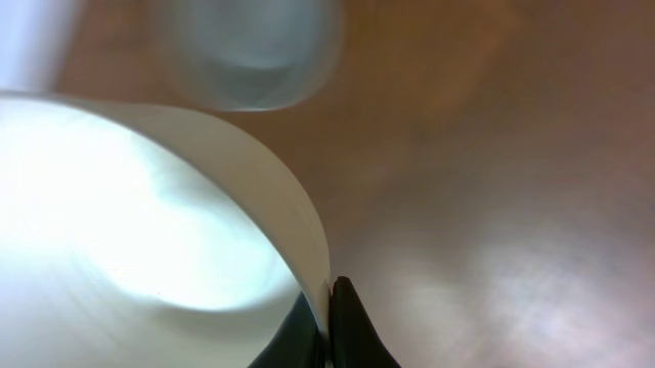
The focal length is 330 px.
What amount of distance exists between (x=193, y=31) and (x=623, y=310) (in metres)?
0.434

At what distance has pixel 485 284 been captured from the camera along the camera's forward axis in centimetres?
28.4

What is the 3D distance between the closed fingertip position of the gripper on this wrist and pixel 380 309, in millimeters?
244

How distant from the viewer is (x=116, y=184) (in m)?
0.124

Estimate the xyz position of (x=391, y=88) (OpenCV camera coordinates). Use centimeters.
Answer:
(5.5, -7.7, 27.2)

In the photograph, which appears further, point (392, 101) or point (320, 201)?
point (320, 201)

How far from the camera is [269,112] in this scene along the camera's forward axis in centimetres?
30.5

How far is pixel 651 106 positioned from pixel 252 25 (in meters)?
0.308

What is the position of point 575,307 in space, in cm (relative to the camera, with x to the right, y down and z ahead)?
(20.5, 10.2, 26.8)

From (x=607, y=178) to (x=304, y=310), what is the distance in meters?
0.276

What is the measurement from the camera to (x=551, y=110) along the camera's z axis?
0.801 feet

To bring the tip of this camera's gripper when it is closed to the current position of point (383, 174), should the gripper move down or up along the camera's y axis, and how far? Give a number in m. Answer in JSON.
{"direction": "up", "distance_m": 0.042}

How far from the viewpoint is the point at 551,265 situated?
0.266m

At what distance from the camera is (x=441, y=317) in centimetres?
30.1

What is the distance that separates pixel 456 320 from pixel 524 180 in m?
0.137

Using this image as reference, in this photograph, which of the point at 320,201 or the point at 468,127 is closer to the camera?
the point at 468,127

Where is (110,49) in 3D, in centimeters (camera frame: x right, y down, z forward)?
(-22.0, -13.6, 33.7)

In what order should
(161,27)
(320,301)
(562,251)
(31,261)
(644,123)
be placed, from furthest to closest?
(161,27) > (562,251) > (644,123) > (31,261) > (320,301)

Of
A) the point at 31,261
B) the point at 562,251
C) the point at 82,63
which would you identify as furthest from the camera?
the point at 82,63

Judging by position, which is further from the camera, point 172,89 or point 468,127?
point 172,89

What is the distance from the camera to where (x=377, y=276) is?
0.310 meters

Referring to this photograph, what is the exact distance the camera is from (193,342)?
0.136 meters

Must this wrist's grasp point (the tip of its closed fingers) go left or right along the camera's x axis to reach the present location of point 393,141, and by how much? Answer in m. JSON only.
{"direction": "right", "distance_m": 0.058}

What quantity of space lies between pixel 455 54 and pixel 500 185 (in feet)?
0.357

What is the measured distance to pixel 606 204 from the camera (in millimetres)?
247

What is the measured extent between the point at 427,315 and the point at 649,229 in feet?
0.591

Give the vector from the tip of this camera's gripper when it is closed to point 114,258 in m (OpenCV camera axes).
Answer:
(-0.085, -0.004, 0.039)
